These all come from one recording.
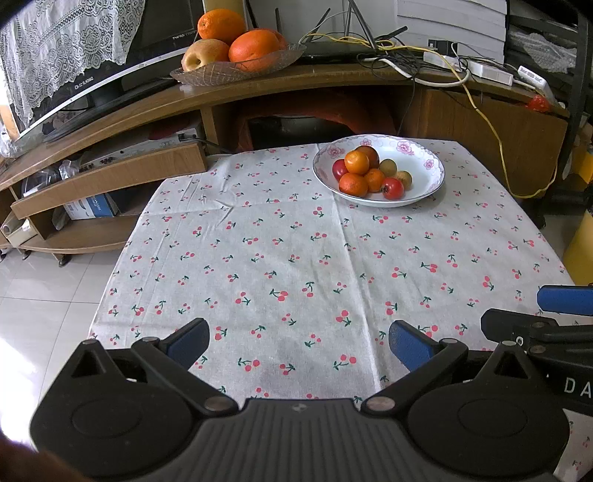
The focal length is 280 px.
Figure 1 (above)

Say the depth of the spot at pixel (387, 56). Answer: Roughly 402 mm from the viewpoint.
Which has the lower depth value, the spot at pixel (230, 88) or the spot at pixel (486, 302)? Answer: the spot at pixel (486, 302)
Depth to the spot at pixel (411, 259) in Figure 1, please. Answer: Around 279 mm.
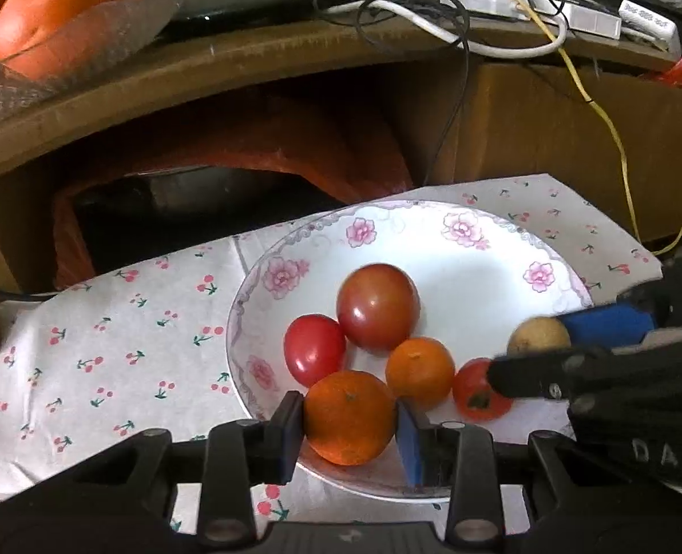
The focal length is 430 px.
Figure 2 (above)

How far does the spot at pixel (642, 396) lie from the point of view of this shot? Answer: Maybe 82 mm.
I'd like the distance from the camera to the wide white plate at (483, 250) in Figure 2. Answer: It's about 251 mm away.
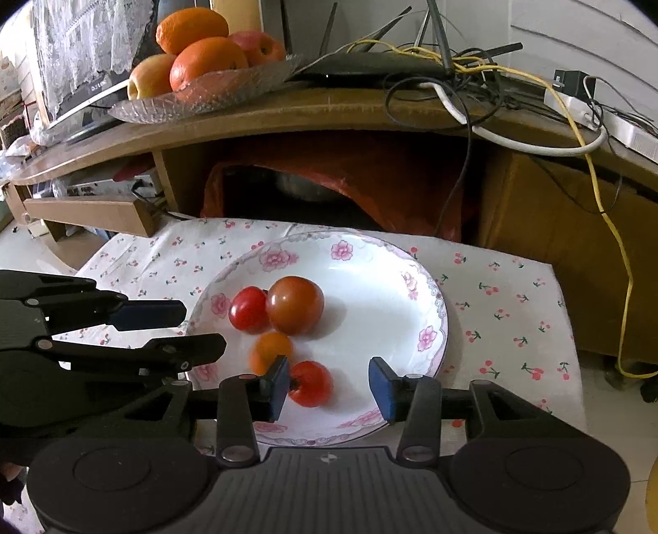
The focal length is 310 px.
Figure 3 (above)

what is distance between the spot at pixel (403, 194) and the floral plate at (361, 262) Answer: 161 mm
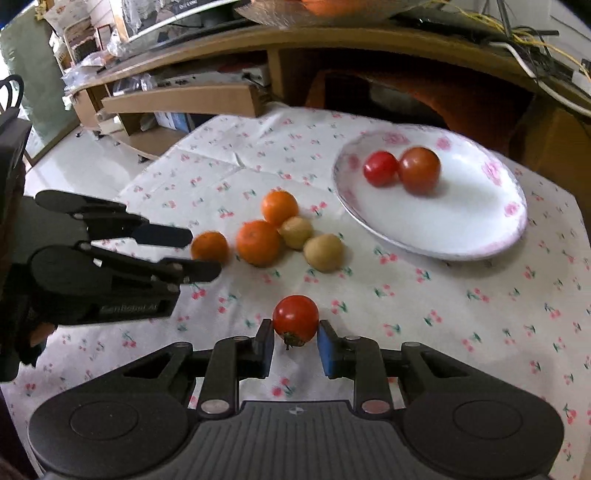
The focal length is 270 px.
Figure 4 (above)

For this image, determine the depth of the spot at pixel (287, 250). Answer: Depth: 229 mm.
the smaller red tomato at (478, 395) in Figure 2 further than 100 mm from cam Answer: yes
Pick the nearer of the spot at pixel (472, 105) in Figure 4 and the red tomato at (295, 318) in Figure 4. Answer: Closer: the red tomato at (295, 318) in Figure 4
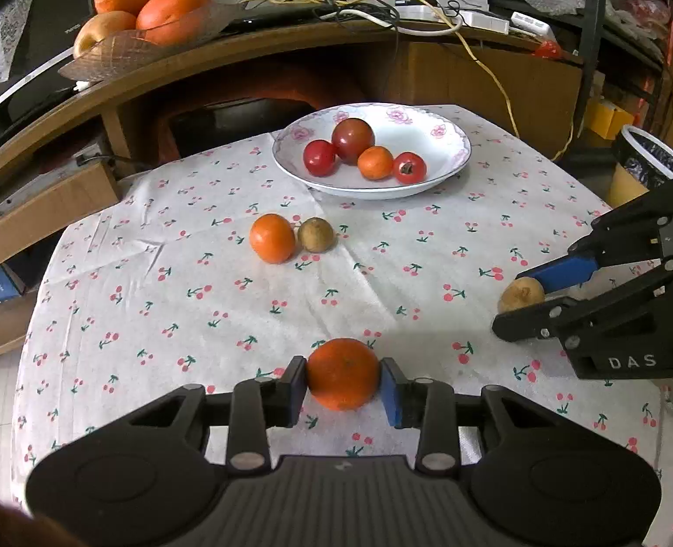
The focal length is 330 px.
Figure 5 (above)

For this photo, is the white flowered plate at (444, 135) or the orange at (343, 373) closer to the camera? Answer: The orange, I think.
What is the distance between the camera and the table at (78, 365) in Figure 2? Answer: The table at (78, 365) in Figure 2 sits about 227 mm away.
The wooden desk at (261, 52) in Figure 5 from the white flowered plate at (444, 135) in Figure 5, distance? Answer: I'd say 234 mm.
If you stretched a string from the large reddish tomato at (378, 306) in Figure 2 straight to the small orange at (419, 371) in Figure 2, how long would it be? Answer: That's roughly 36 mm.
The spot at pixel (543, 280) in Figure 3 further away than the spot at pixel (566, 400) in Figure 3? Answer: yes
